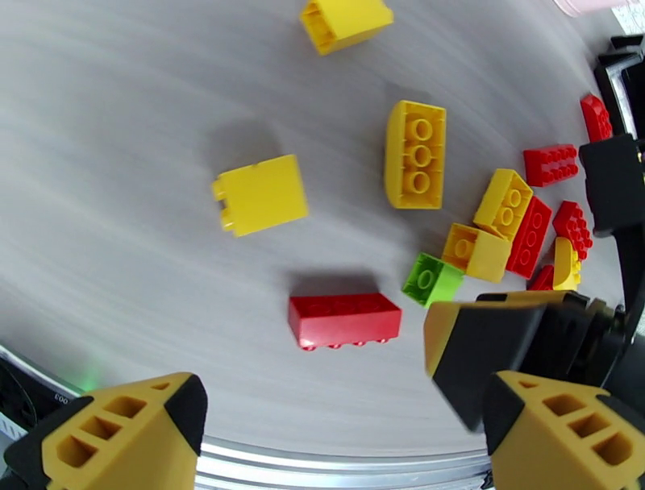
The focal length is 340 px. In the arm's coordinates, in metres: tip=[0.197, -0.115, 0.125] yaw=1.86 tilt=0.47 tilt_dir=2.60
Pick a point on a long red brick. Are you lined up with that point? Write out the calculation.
Long red brick: pixel (345, 318)
Going straight down, the gripper lands at: (265, 288)
Offset right in the image ≈ 0.039 m
Offset up in the image ≈ -0.012 m
Image right, in the arm's axes = (cos(yaw), sin(yaw)) = (cos(1.86), sin(1.86)) = (-0.285, 0.958)
Image up, in the arm's axes = (-sin(yaw), cos(yaw)) = (-0.958, -0.285)
Move = offset right × image right + offset up × image up = 0.039 × (-0.285, 0.958) + (-0.012) × (-0.958, -0.285) = (0.000, 0.041) m
New position = tip + move = (0.197, -0.115) + (0.000, 0.041) = (0.197, -0.074) m
Length of the move = √(0.000² + 0.041²) = 0.041 m
Lined up (within 0.02 m)? 0.041 ≥ 0.02, so no
